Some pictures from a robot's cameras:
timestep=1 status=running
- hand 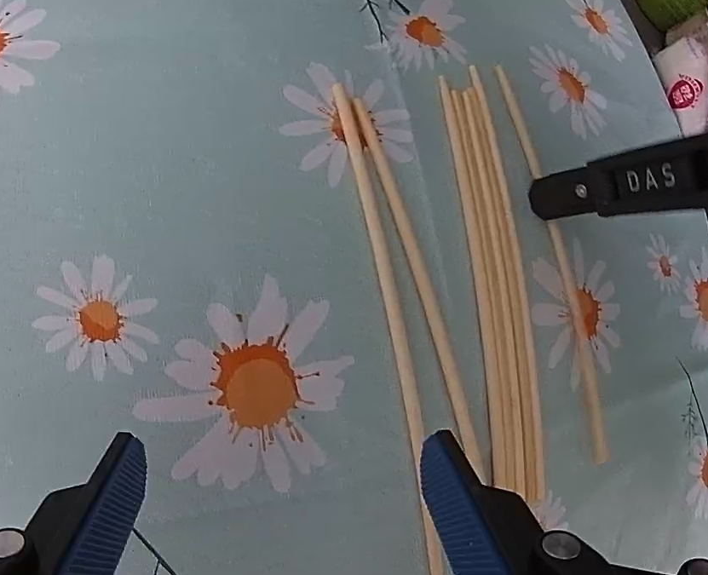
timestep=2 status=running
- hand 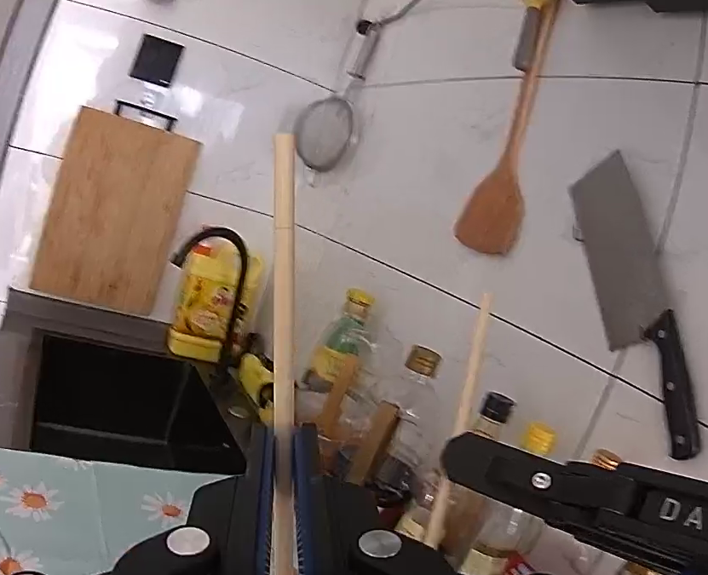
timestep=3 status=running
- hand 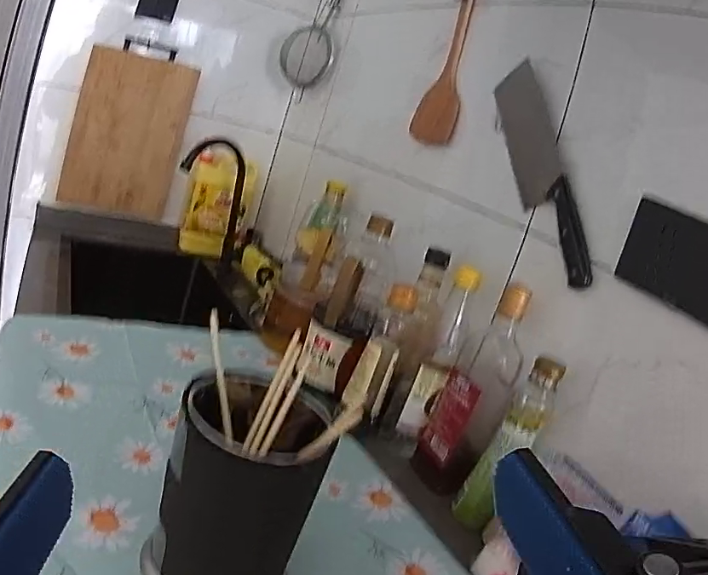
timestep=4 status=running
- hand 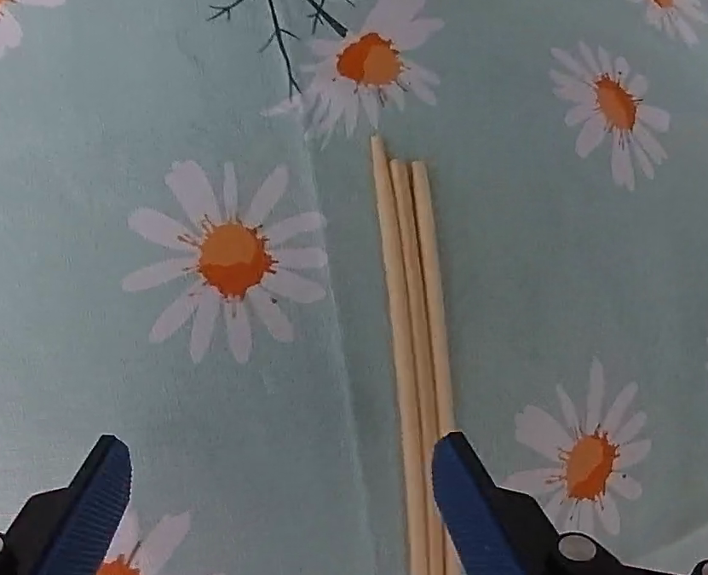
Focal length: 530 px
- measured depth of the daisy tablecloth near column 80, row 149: 0.13 m
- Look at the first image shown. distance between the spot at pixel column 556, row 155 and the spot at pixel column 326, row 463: 0.19 m
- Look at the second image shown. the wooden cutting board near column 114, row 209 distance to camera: 0.91 m
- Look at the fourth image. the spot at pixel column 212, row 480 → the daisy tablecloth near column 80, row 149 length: 0.10 m
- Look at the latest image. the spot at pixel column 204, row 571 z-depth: 0.13 m
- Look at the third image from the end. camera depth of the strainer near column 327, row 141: 0.95 m
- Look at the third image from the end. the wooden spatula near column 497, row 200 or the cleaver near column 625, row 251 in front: The cleaver
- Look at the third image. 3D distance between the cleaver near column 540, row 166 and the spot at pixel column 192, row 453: 0.49 m
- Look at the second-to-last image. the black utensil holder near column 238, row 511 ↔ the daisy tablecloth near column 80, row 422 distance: 0.28 m
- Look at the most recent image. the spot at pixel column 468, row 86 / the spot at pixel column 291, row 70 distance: 0.06 m
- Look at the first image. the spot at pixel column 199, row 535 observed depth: 0.14 m
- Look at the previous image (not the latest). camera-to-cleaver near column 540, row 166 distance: 0.58 m
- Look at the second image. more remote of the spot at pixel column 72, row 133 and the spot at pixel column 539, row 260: The spot at pixel column 72, row 133
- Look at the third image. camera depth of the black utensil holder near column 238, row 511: 0.30 m
